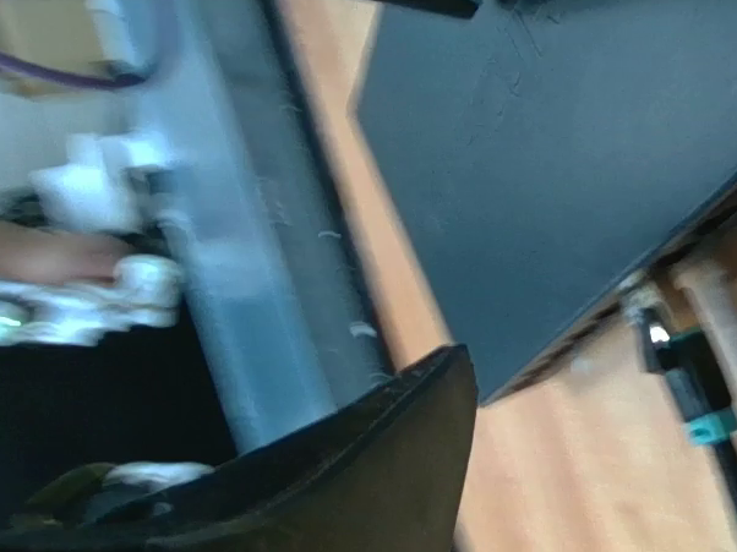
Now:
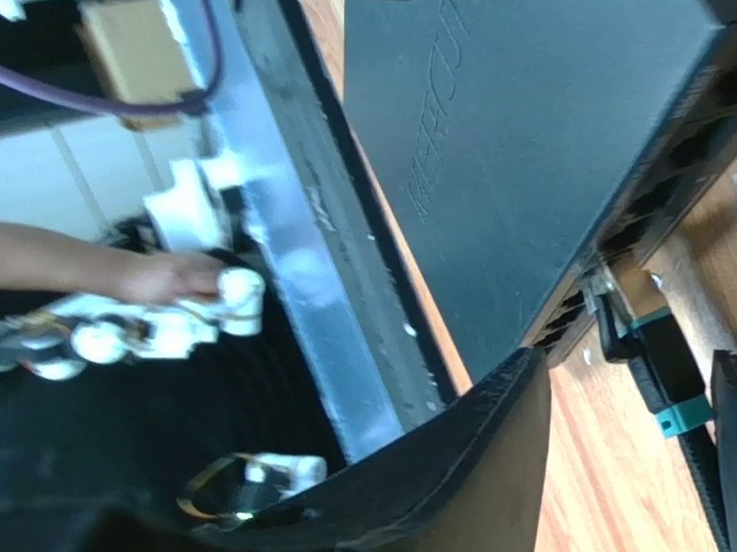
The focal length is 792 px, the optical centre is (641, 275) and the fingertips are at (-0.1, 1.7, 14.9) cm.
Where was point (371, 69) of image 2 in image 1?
[401, 72]
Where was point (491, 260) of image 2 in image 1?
[523, 268]
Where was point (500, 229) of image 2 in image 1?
[542, 240]
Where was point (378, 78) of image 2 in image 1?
[409, 82]
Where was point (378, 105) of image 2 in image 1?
[404, 107]
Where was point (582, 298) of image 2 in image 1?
[617, 310]
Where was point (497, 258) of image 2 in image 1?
[532, 268]
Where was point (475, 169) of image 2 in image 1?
[521, 181]
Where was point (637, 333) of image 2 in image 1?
[677, 345]
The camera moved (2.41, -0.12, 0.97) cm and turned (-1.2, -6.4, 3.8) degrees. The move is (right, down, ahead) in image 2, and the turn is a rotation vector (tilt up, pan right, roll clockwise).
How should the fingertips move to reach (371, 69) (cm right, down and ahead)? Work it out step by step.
Same point in image 1: (401, 72)
Lens distortion: small
With the camera's turn undone = (401, 72) rotated by (1.2, 6.4, -3.8) degrees = (481, 73)
Parallax in x = 481 - 371 = 110 px
Pixels from centre = 481 - 641 = -160 px
Depth = (focal length × move right - pixels from centre × move ahead) / parallax = (792 × 2.41 - (-160) × 0.97) / 110 = (1908.72 - (-155.2)) / 110 = 2063.92 / 110 = 18.8 cm
Right of the camera = (x - centre x) × depth / focal length = (371 - 641) × 18.8 / 792 = -6.4 cm
Down from the camera = (y - centre y) × depth / focal length = (69 - 275) × 18.8 / 792 = -4.9 cm
From the fingertips = (right, down, depth) - fingertips = (-6.4, -4.9, 18.8) - (-0.1, 1.7, 14.9) = (-6.3, -6.6, 3.9) cm
Between the fingers? no
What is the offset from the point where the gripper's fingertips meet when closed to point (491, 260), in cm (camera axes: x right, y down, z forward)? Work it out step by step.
Same point in image 1: (523, 268)
Lens distortion: small
With the camera's turn undone = (523, 268) rotated by (1.2, 6.4, -3.8) degrees = (611, 256)
Parallax in x = 611 - 491 = 120 px
Pixels from centre = 611 - 641 = -30 px
Depth = (focal length × move right - pixels from centre × move ahead) / parallax = (792 × 2.41 - (-30) × 0.97) / 120 = (1908.72 - (-29.1)) / 120 = 1937.82 / 120 = 16.1 cm
Right of the camera = (x - centre x) × depth / focal length = (491 - 641) × 16.1 / 792 = -3.0 cm
Down from the camera = (y - centre y) × depth / focal length = (260 - 275) × 16.1 / 792 = -0.3 cm
From the fingertips = (right, down, depth) - fingertips = (-3.0, -0.3, 16.1) - (-0.1, 1.7, 14.9) = (-2.9, -2.0, 1.2) cm
Between the fingers? no
